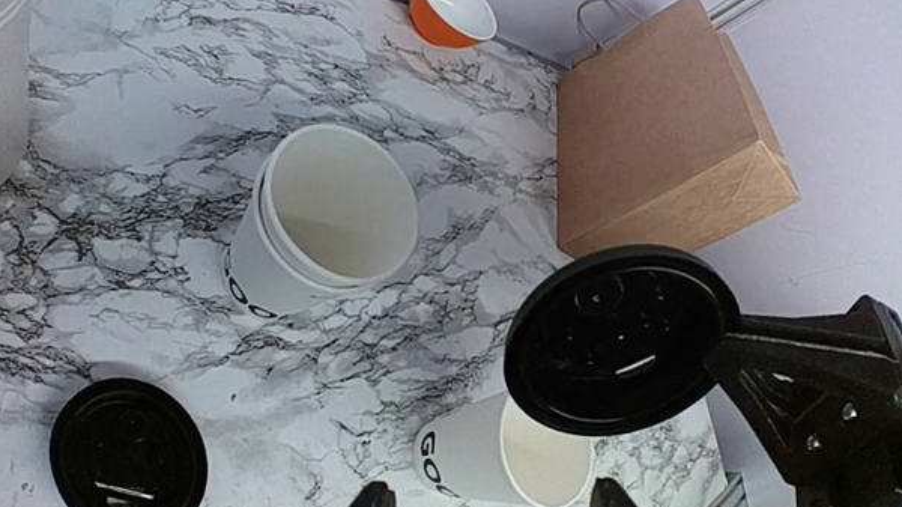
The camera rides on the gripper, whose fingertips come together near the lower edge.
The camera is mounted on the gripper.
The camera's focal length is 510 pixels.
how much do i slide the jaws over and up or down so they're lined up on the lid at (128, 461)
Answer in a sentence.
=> The alignment correction needed for the lid at (128, 461) in the gripper frame is 7.9 inches left and 4.6 inches down.
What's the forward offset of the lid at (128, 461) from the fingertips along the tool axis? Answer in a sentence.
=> The along-axis distance from the fingertips to the lid at (128, 461) works out to 3.2 inches.
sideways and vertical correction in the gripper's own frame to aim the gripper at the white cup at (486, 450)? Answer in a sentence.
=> The alignment correction needed for the white cup at (486, 450) in the end effector's frame is 0.1 inches left and 5.6 inches down.
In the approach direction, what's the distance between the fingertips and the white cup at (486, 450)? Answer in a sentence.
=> Ignoring sideways offset, the white cup at (486, 450) is ahead of the fingertips along the approach axis by 5.6 inches.
